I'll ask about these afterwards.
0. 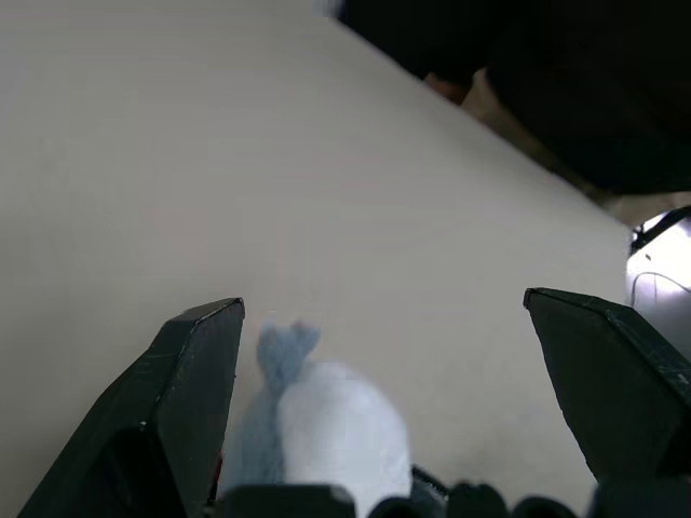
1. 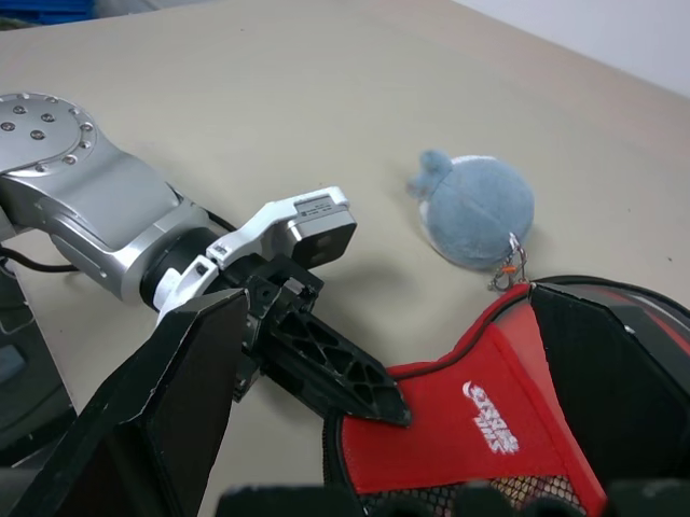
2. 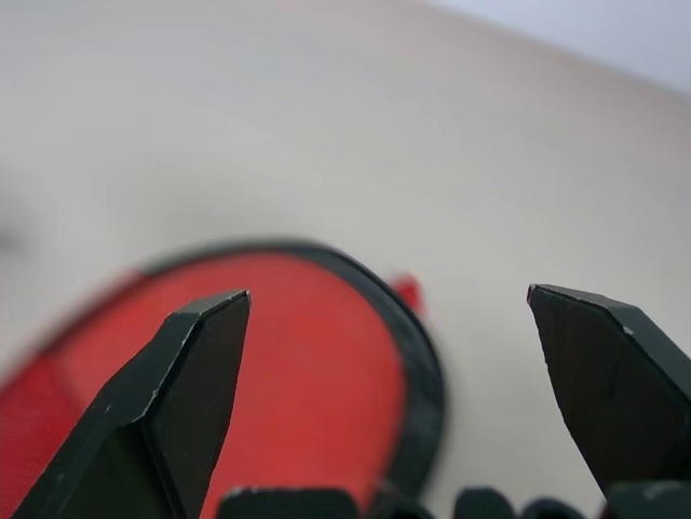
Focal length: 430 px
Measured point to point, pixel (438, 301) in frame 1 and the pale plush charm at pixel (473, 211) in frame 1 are 62 millimeters apart.
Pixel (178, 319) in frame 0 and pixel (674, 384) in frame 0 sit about 83 millimeters from each other.
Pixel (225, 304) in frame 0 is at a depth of 98 millimeters.
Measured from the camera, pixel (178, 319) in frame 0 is 80 millimeters away.
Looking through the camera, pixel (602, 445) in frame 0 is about 74 millimeters away.
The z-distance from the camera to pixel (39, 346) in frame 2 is 191 millimeters.
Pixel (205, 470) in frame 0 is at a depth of 74 millimeters.
